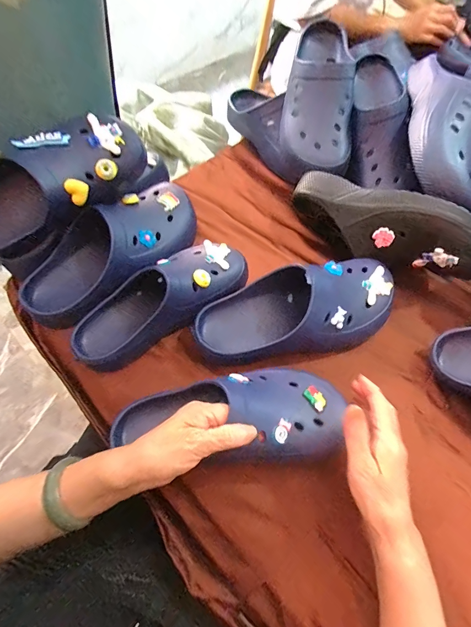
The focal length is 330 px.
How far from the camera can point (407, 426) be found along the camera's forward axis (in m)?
0.419

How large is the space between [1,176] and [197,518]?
0.472m

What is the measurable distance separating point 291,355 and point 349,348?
8.7 cm

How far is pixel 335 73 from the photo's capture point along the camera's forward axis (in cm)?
51.2

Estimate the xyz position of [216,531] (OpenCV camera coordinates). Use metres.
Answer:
(-0.021, 0.240, 0.363)

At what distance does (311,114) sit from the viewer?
0.540 meters

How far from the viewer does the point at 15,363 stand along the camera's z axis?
1046 mm

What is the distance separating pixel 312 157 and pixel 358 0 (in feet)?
2.394

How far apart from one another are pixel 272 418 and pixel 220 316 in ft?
0.529

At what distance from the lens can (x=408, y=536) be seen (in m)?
0.284

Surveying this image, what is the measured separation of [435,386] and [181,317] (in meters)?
0.355

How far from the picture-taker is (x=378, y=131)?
514 mm

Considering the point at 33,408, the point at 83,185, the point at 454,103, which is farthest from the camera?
the point at 33,408

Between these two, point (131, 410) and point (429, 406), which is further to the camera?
point (429, 406)

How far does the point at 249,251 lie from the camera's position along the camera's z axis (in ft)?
1.833

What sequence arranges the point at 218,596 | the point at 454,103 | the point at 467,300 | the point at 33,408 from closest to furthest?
the point at 218,596 → the point at 454,103 → the point at 467,300 → the point at 33,408

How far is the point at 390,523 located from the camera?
0.286 metres

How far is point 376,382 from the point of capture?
0.444 m

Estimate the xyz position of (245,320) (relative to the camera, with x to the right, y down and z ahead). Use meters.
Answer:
(0.013, 0.010, 0.457)

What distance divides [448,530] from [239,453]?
0.268 m

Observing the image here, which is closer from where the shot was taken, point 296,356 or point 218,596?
point 218,596

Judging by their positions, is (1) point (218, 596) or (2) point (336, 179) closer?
(1) point (218, 596)

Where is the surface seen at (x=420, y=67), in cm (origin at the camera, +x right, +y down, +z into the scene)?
(29.9, -39.8, 53.4)
